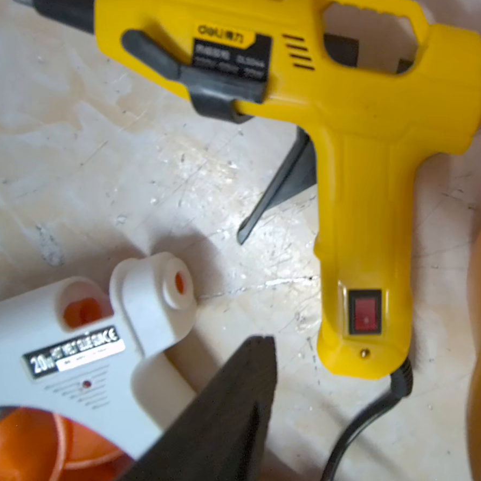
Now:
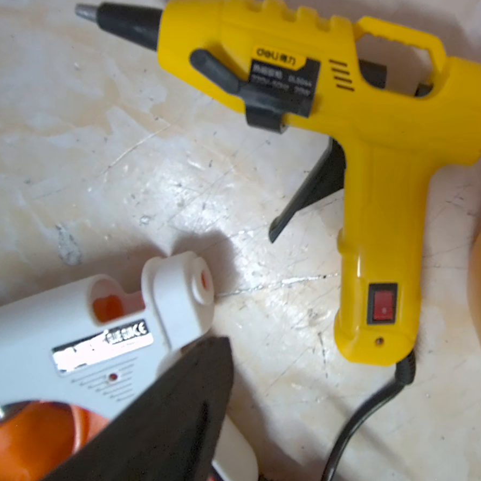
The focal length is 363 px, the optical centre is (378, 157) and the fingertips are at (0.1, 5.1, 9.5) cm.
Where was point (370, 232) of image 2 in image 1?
[345, 233]
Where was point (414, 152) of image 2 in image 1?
[392, 140]
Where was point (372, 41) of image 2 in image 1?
[343, 11]
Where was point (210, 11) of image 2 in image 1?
out of view
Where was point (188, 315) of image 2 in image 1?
[160, 321]
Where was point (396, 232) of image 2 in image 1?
[375, 232]
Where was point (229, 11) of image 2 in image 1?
out of view
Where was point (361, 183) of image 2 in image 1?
[332, 177]
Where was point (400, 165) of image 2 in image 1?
[377, 155]
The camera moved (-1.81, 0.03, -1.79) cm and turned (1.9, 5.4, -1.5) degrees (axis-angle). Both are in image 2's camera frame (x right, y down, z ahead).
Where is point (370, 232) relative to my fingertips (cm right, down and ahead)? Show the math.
Match in image 1: (345, 233)
Lens distortion: small
With the camera's turn undone = (345, 233) rotated by (-1.9, -5.4, 1.5) degrees = (308, 245)
Disparity in x = 308 - 370 = -62 px
Pixels from centre = 308 - 378 = -70 px
Depth = (focal length * move right - pixels from centre * move ahead) / disparity = (363 * (-1.81) - (-70) * (-1.79)) / (-62) = (-657.03 - 125.3) / (-62) = -782.33 / (-62) = 12.6 cm
Right of the camera ~ -0.3 cm
Down from the camera ~ 2.4 cm
Offset = (right, down, depth) - fingertips = (-0.3, 2.4, 12.6) - (0.1, 5.1, 9.5) = (-0.4, -2.7, 3.1) cm
Would the fingertips close on that exact spot? no
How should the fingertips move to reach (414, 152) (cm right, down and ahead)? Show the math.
Match in image 1: (392, 140)
Lens distortion: small
With the camera's turn undone = (392, 140) rotated by (-1.9, -5.4, 1.5) degrees = (358, 152)
Disparity in x = 358 - 414 = -56 px
Pixels from centre = 358 - 378 = -20 px
Depth = (focal length * move right - pixels from centre * move ahead) / disparity = (363 * (-1.81) - (-20) * (-1.79)) / (-56) = (-657.03 - 35.8) / (-56) = -692.83 / (-56) = 12.4 cm
Right of the camera = (x - centre x) * depth / focal length = (414 - 378) * 12.4 / 363 = 1.2 cm
Down from the camera = (y - centre y) * depth / focal length = (152 - 157) * 12.4 / 363 = -0.2 cm
Offset = (right, down, depth) - fingertips = (1.2, -0.2, 12.4) - (0.1, 5.1, 9.5) = (1.1, -5.3, 2.9) cm
Would the fingertips close on that exact spot? no
